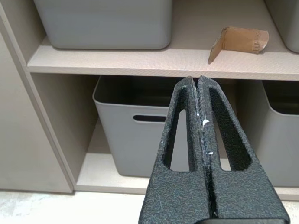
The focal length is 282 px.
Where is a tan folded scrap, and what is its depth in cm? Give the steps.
Location: (239, 42)
Opposite edges: (211, 47), (268, 35)
Size in pixels = sqrt((268 - 211)^2 + (47 - 35)^2) = 58 px
Real size ≈ 10.9 cm
Depth = focal length * real size / size in pixels = 282 * 10.9 / 58 = 53.0 cm
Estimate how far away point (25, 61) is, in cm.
49.6
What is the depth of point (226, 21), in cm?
62.1
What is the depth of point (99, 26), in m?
0.492
